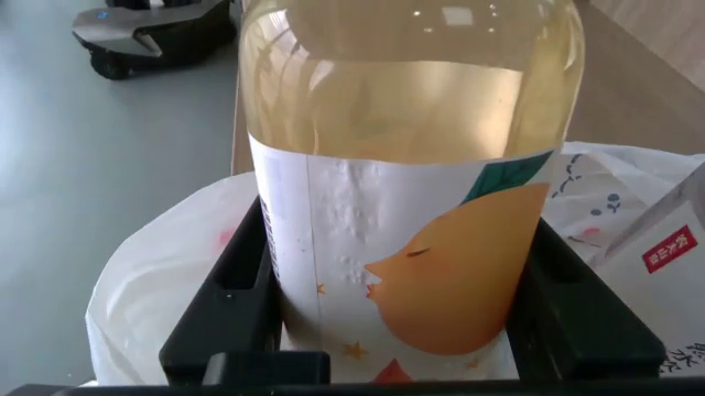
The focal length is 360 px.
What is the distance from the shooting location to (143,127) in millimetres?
1183

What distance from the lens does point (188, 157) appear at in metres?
1.097

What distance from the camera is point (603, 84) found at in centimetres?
34.5

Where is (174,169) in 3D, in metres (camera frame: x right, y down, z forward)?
(-0.529, -0.081, 1.065)

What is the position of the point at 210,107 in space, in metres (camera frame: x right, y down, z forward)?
(-0.494, -0.315, 1.252)

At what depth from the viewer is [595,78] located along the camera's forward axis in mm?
351

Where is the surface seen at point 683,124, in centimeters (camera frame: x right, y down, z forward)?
(26.7, -5.8, 28.7)

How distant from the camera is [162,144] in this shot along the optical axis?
3.715ft

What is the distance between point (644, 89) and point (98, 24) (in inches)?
62.02

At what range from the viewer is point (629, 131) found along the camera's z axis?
0.985ft

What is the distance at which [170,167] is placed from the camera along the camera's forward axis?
1071 millimetres

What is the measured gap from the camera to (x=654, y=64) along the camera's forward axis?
0.306 metres

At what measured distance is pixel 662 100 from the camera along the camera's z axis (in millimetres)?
301
